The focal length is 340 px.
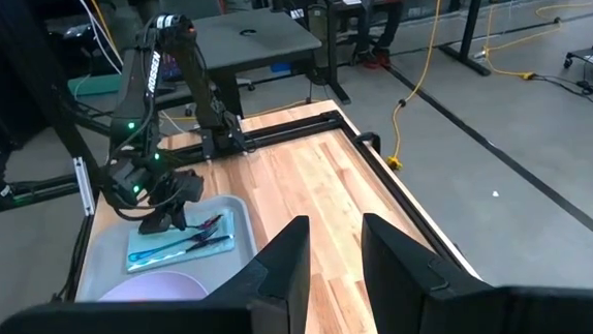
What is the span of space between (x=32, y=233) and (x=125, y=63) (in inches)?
78.06

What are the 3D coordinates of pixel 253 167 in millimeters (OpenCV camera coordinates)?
(-120, 0, 951)

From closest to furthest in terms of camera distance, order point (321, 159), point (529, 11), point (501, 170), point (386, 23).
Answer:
point (321, 159) → point (501, 170) → point (386, 23) → point (529, 11)

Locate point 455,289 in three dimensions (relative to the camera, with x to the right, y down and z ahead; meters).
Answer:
(0.028, 0.022, 0.059)

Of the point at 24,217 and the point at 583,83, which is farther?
the point at 583,83

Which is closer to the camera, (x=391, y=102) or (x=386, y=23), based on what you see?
(x=391, y=102)

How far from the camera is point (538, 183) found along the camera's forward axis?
194.7 centimetres

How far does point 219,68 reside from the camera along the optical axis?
1188 millimetres

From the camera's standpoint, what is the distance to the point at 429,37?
3.81 meters

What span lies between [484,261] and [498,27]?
3.43m

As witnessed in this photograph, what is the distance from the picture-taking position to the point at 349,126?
1034mm

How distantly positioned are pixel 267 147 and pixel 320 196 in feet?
0.89

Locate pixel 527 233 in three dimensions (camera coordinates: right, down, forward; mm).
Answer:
(1193, 342, 1691)

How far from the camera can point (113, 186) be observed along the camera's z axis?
0.56 metres

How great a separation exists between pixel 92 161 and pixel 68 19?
3.04 m

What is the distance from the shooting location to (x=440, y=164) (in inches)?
85.12

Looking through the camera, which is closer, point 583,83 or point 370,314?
point 370,314

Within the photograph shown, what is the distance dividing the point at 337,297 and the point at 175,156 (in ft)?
2.07

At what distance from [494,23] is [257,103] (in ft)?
10.40

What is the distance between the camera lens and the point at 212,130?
3.216ft

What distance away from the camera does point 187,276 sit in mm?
647

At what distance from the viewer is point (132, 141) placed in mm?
592

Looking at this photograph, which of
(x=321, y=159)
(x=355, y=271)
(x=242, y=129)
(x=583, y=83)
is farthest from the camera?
(x=583, y=83)
